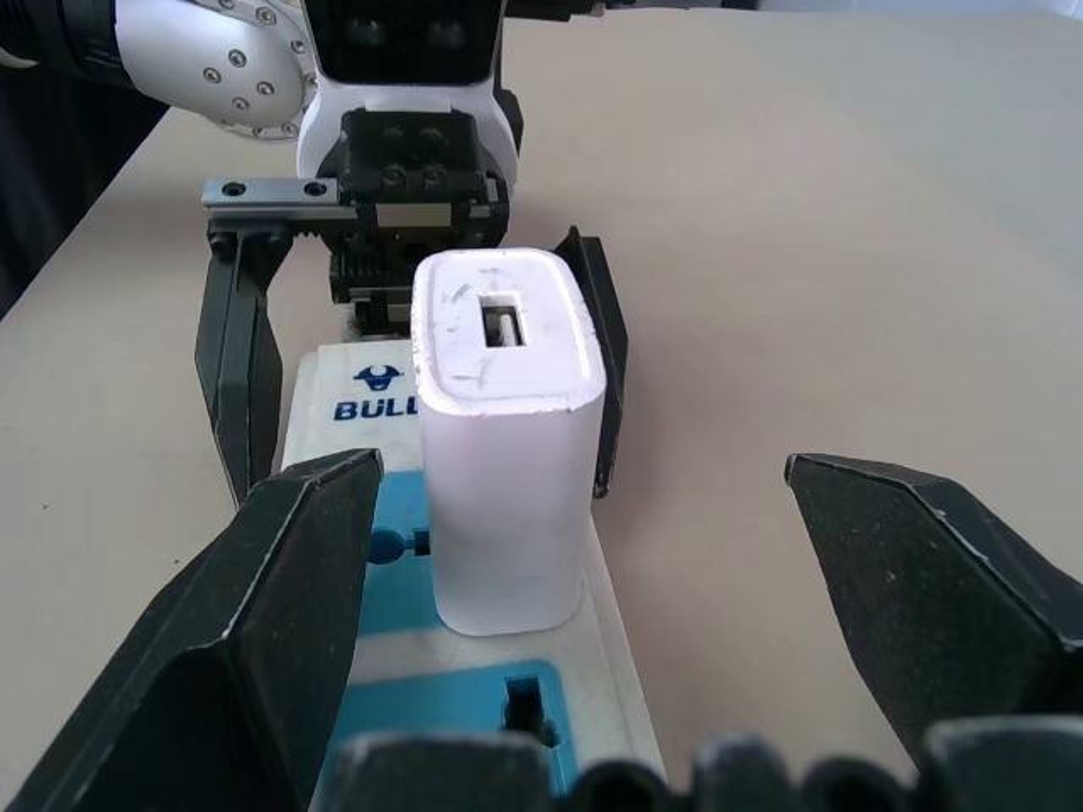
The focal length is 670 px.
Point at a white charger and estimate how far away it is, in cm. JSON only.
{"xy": [506, 457], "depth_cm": 9.0}
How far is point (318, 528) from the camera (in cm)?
7.5
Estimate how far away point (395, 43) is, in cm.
16.5
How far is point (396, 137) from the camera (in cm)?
17.0
